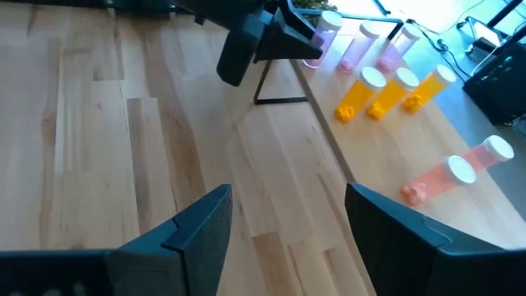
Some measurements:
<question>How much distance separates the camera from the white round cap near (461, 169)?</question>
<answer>228 millimetres</answer>
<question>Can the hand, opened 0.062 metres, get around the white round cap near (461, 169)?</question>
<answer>yes</answer>
